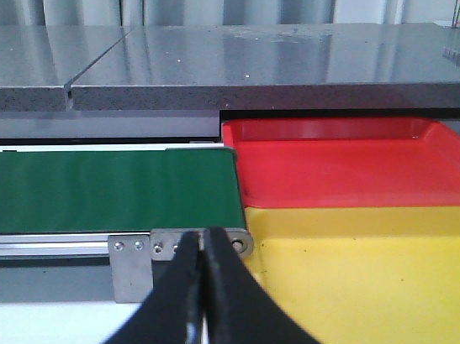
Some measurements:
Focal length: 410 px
how far the yellow tray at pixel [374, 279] from gripper fingers
Give it in inches. Round it.

12

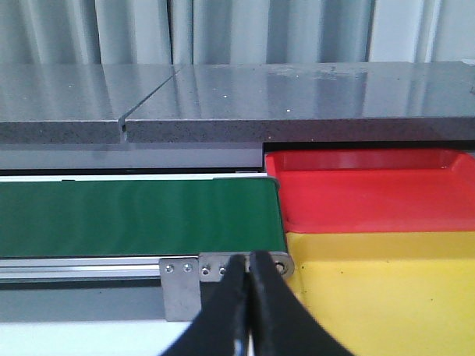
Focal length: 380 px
how far the yellow tray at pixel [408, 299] from gripper fingers
Give it in inches. Round it.

12

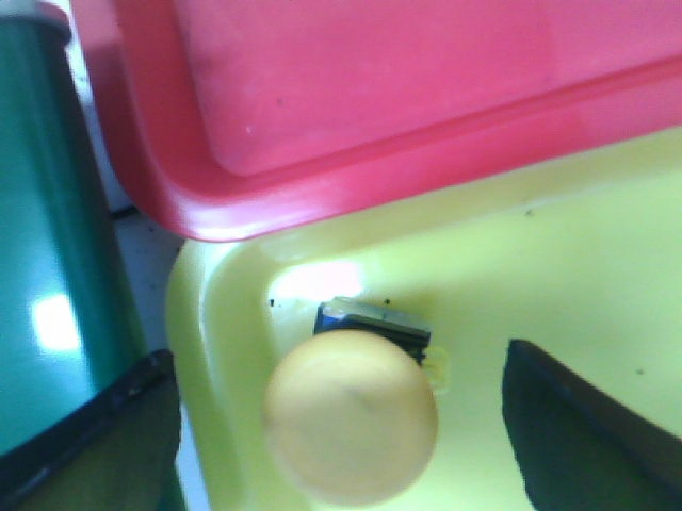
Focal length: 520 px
how far the red tray at pixel [257, 116] from gripper fingers
Give it in inches. Round it.

4

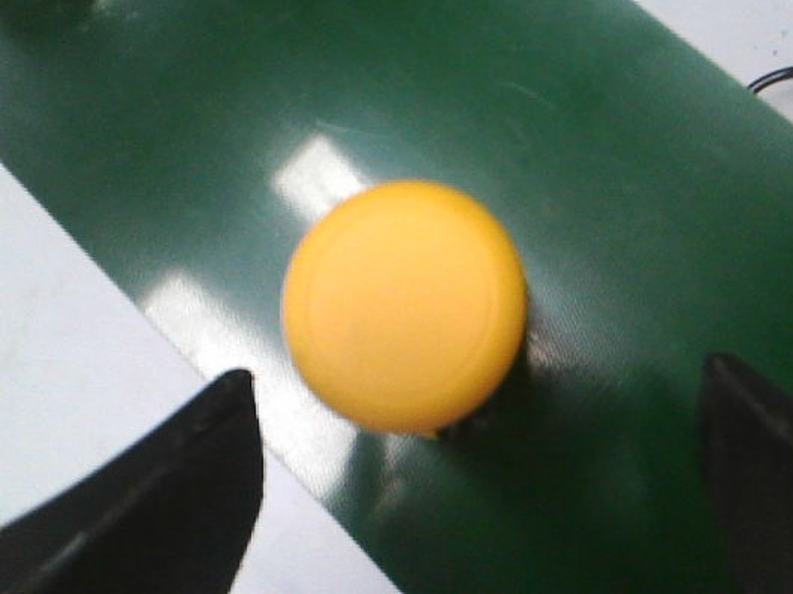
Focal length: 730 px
how far the yellow button from gripper fingers
Give it in inches. Round it.

1

